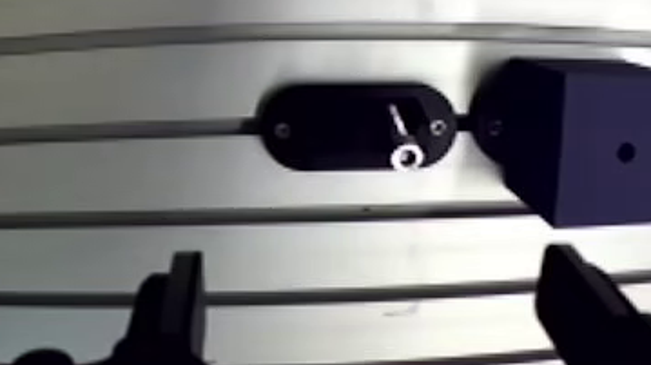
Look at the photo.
Which is farther out, the spot at (2, 8) or the spot at (445, 211)?
the spot at (445, 211)
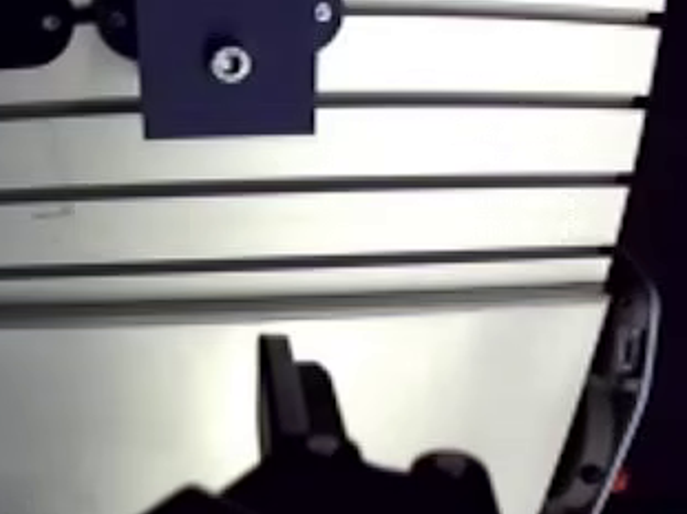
Which is farther out, the spot at (411, 162) or the spot at (294, 60)?
the spot at (411, 162)
